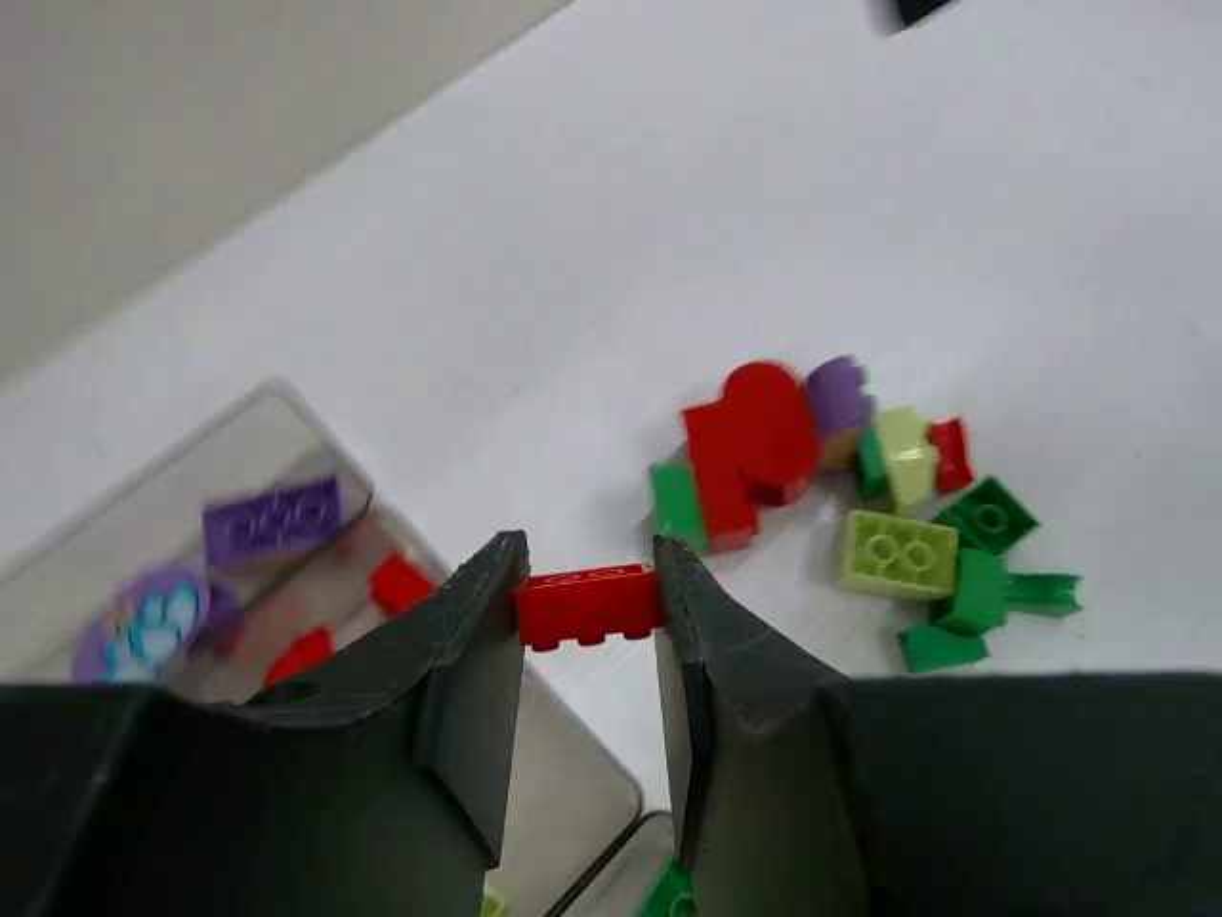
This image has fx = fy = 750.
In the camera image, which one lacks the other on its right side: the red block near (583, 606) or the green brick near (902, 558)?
the green brick
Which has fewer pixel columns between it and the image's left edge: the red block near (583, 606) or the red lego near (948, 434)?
the red block
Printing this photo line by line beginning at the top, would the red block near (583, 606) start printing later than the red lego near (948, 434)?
yes
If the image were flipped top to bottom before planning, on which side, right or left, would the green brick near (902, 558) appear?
right
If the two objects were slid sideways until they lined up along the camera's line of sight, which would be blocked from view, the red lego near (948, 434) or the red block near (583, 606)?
the red lego
